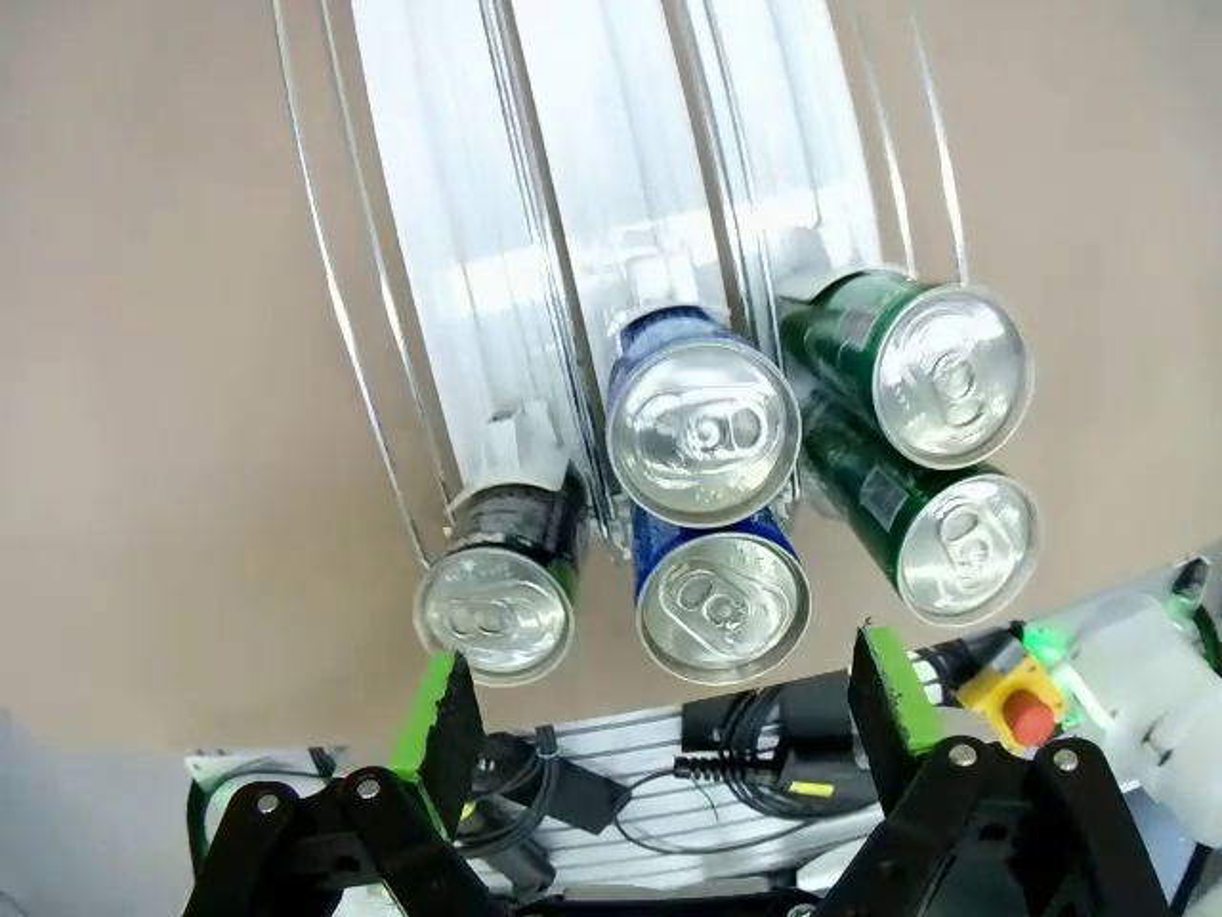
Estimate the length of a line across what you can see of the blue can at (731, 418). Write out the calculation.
True size: about 5.0 cm
Opposite edges: (608, 418), (799, 418)
Size in pixels = 799 - 608 = 191 px
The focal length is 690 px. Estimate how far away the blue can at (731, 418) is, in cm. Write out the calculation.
Depth = focal length * true size / size in pixels = 690 * 5.0 / 191 = 18.1 cm
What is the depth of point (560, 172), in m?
0.28
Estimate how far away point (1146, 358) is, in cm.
31.2
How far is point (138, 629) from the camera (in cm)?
37.1
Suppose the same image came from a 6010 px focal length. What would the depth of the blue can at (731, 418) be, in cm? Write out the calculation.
Depth = focal length * true size / size in pixels = 6010 * 5.0 / 191 = 157.3 cm
